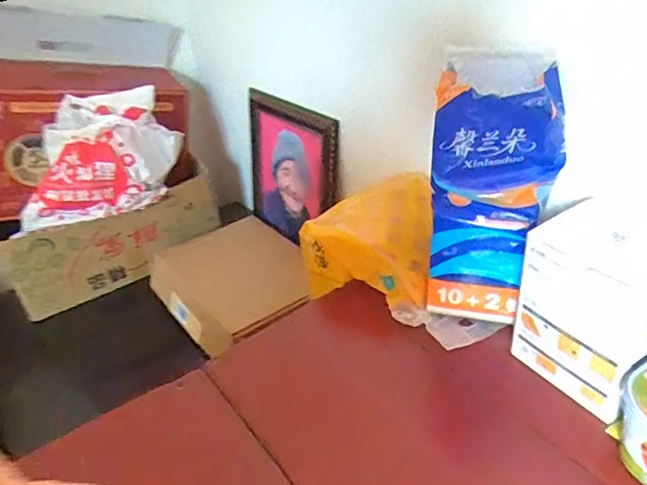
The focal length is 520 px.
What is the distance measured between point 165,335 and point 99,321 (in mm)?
188

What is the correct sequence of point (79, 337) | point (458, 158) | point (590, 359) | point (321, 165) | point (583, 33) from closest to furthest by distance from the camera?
point (590, 359) → point (458, 158) → point (321, 165) → point (79, 337) → point (583, 33)

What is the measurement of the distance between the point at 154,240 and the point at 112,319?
0.34 m

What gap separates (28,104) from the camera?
1178mm

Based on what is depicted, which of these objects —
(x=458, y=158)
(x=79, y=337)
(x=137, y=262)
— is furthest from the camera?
(x=79, y=337)

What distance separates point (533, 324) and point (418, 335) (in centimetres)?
15.9

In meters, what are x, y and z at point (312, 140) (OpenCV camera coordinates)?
(-0.023, -0.209, 1.066)

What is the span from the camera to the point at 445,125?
61.0 centimetres

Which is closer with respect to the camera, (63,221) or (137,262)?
(63,221)

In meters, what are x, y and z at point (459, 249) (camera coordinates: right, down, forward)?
(0.182, 0.010, 0.693)

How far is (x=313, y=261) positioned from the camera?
2.889 ft

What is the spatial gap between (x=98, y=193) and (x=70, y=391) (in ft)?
2.46

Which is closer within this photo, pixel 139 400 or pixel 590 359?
pixel 590 359

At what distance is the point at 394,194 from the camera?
0.79 m

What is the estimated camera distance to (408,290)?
2.508 feet

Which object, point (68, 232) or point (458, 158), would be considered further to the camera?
point (68, 232)

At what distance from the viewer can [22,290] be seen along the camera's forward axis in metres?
1.22

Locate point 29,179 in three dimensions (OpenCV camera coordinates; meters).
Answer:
(-0.661, -0.142, 1.164)

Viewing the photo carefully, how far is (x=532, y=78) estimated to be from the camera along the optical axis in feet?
1.96

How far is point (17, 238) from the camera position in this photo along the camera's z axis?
3.709ft

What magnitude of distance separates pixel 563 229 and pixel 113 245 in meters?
1.00

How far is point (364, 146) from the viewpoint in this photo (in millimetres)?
1164

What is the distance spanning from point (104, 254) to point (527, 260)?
0.99 m
